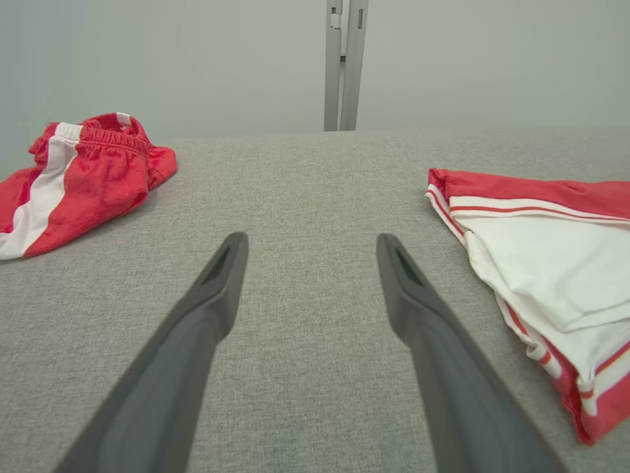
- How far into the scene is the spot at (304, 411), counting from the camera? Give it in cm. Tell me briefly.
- Depth: 17.0 centimeters.
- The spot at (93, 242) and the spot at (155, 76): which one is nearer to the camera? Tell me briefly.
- The spot at (93, 242), it seems.
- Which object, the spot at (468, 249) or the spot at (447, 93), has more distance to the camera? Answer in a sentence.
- The spot at (447, 93) is deeper.
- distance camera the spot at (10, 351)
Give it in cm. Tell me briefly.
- Around 18.3 centimeters.
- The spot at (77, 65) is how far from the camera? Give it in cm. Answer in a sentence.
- The spot at (77, 65) sits about 61.4 centimeters away.
